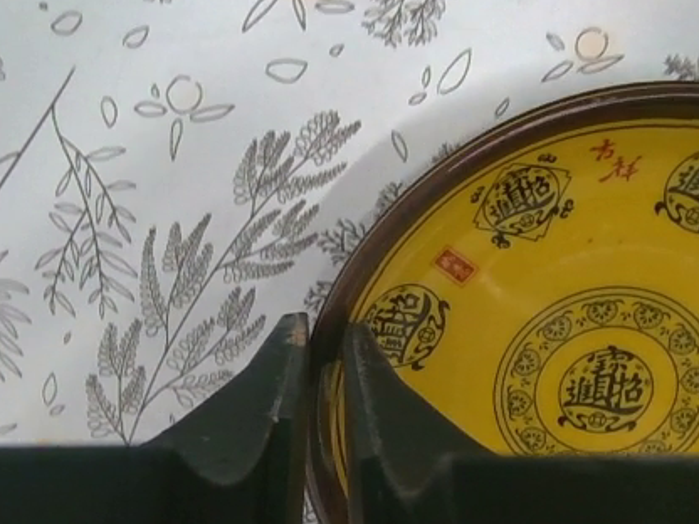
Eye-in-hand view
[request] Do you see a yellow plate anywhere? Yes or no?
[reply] yes
